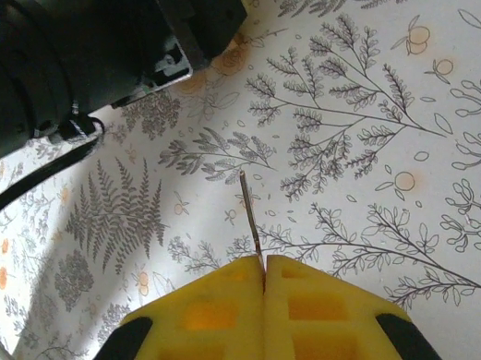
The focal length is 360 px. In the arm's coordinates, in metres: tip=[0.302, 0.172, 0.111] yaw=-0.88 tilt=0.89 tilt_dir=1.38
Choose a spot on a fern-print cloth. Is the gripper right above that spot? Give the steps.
Fern-print cloth: pixel (378, 96)
Spot straight below the gripper: (390, 244)
Offset right in the picture ≈ 0.001 m
Offset up in the picture ≈ 0.072 m
Picture right, in the arm's axes = (cos(yaw), sin(yaw)) = (cos(-0.88), sin(-0.88)) = (0.637, -0.771)
Picture up, in the arm's axes = (-sin(yaw), cos(yaw)) = (0.771, 0.637)
Move = offset right · picture right + offset up · picture up = 0.001 · (0.637, -0.771) + 0.072 · (0.771, 0.637) = (0.056, 0.045) m
Target = tip + move = (0.302, 0.172) + (0.056, 0.045) = (0.358, 0.217) m
Length of the move = √(0.056² + 0.045²) = 0.072 m
Lined up (within 0.02 m)? 0.072 ≥ 0.02, so no
